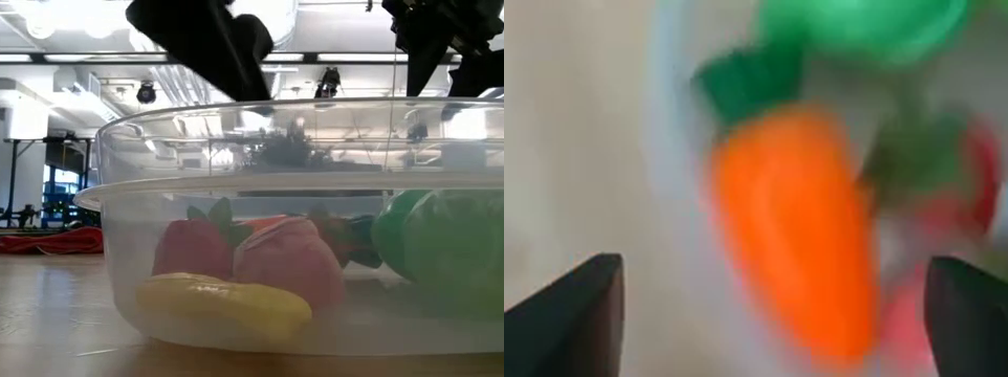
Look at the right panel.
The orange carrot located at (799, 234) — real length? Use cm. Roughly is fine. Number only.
9
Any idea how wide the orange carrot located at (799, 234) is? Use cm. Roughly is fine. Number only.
4
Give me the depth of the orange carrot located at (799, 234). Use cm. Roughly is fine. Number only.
18
